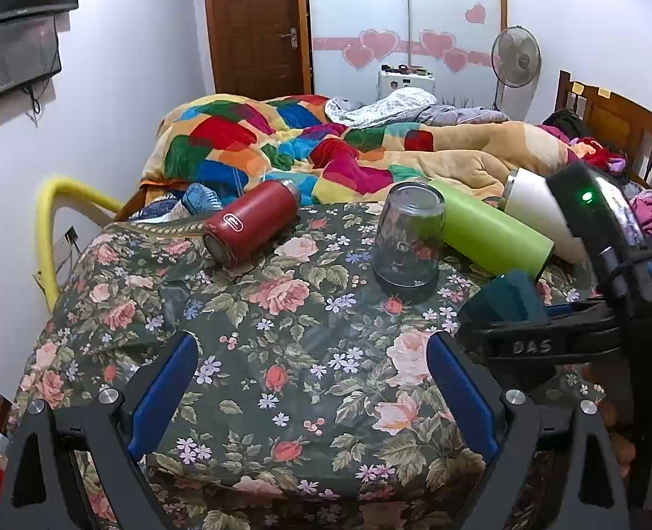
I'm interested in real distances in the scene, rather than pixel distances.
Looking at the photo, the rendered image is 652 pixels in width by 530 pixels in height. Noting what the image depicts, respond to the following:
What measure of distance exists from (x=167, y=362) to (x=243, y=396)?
14.4cm

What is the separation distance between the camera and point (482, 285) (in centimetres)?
28.0

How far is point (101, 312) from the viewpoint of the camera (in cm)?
30.9

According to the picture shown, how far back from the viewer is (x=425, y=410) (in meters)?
0.20

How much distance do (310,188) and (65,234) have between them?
112.3 centimetres

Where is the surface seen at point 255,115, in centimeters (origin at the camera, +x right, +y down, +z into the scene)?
(-21.2, -45.6, 80.3)

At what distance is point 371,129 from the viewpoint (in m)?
0.80

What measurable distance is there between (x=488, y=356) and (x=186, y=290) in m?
0.30

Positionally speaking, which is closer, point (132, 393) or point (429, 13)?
point (132, 393)

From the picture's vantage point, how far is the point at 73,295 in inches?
13.21

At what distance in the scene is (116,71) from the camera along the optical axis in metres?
1.05

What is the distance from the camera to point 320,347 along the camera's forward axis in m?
0.24

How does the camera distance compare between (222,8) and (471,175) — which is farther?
(222,8)

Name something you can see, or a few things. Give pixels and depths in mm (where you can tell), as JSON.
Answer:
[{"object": "white bottle", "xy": [543, 213], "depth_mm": 272}, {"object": "clear glass cup", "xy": [408, 237]}, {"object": "yellow tube", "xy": [44, 232]}, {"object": "patchwork blanket", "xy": [312, 145], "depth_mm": 773}, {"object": "floral cloth", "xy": [264, 328], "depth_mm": 258}, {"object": "teal cup", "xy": [511, 297], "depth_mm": 184}]

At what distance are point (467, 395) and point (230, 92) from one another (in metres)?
2.98

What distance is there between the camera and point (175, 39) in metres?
1.57

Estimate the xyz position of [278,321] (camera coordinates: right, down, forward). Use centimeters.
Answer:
(-4.3, 5.2, 26.4)
